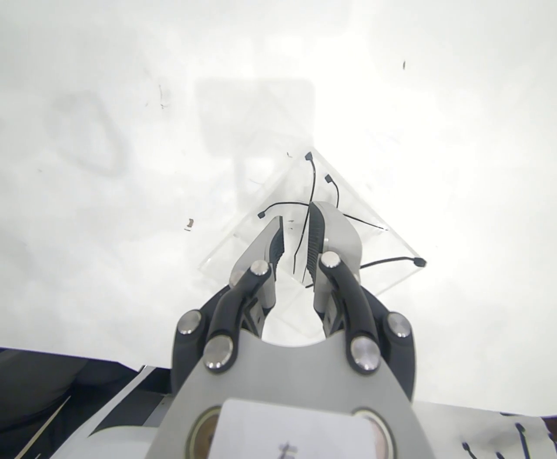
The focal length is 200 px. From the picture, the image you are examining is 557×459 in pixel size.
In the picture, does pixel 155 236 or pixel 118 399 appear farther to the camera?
pixel 118 399

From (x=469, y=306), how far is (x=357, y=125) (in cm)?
19.6

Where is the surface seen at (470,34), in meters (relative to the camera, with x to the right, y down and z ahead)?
(0.088, -0.090, 0.097)

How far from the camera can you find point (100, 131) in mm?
119

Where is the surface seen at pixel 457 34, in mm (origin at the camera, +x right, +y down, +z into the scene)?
(81, -91, 97)

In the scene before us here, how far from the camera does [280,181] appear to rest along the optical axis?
0.131m

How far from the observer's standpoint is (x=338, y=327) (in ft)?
0.230

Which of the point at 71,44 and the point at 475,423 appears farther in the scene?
the point at 475,423

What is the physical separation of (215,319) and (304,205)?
0.090m

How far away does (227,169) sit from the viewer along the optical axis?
128 millimetres

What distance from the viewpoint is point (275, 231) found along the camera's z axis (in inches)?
4.23

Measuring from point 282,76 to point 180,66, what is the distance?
5.5 centimetres

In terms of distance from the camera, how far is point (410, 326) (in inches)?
2.78

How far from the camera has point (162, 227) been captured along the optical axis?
0.147m

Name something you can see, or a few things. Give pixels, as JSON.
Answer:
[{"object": "clear square tray", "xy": [394, 278]}]

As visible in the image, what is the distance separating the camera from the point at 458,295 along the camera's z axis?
6.85 inches

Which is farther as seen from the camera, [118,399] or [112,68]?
[118,399]

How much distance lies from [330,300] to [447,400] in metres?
0.323
